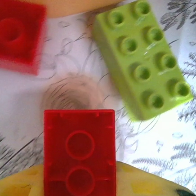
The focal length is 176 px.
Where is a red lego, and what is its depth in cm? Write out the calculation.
Pixel: (79, 171)
Edges: (43, 162), (115, 162)
Apparent span = 115 - 43 = 72 px
Actual span ~ 3.1 cm
Distance from the camera = focal length * actual span / apparent span = 176 * 3.1 / 72 = 7.6 cm
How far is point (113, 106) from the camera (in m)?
0.109
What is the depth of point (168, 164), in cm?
10.9
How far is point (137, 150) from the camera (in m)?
0.108
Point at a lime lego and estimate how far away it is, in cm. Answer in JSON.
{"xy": [142, 60], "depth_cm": 9.3}
